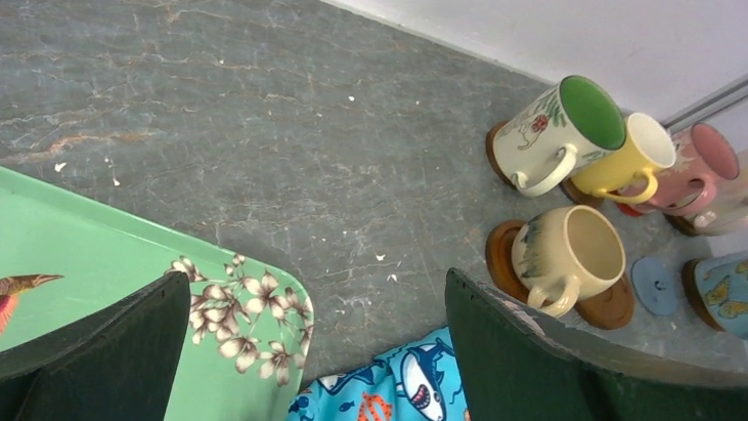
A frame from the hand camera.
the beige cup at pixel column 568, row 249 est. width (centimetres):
11
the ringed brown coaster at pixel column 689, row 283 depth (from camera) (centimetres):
64
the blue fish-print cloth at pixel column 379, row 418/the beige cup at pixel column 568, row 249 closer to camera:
blue fish-print cloth
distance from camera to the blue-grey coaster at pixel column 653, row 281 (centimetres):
61
